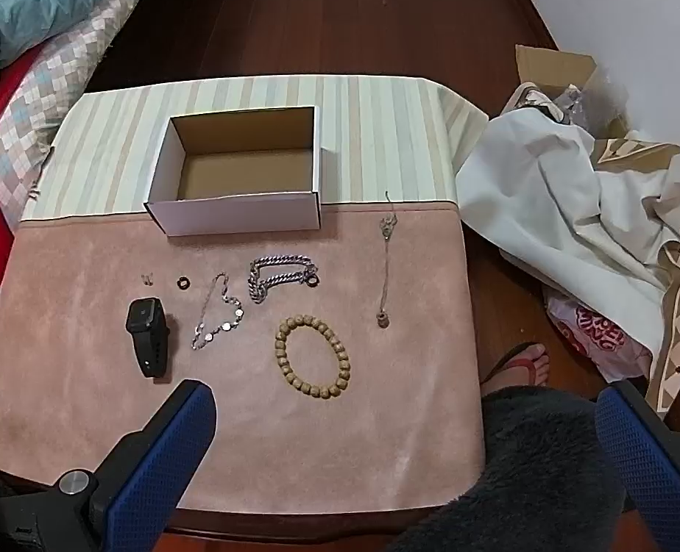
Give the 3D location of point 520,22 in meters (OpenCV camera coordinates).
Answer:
(0.631, -0.926, 1.369)

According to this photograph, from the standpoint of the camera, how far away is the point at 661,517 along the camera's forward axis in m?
0.064

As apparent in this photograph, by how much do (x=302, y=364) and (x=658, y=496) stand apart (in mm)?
383

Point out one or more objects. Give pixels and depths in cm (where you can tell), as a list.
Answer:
- beaded chain bracelet (218, 312)
- small black ring (182, 281)
- black smartwatch (148, 324): 40.2 cm
- thin pendant necklace (385, 261)
- open white cardboard box (239, 211): 45.7 cm
- wooden bead bracelet (311, 346)

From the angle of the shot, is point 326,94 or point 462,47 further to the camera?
point 462,47

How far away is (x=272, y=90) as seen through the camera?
59.0 centimetres

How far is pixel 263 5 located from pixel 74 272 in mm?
1315

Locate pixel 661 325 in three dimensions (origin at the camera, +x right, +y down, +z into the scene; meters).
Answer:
(0.566, 0.096, 0.658)

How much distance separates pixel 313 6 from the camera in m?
1.382

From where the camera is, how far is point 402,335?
0.445 m

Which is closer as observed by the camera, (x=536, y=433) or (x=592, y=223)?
(x=536, y=433)

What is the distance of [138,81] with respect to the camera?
1231mm

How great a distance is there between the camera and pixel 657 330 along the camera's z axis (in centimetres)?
65.5

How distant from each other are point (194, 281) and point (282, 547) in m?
0.567

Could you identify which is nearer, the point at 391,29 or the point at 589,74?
the point at 589,74

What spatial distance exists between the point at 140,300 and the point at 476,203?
2.387 feet

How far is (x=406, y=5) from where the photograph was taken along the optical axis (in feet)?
4.555

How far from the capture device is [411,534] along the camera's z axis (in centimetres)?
32.7
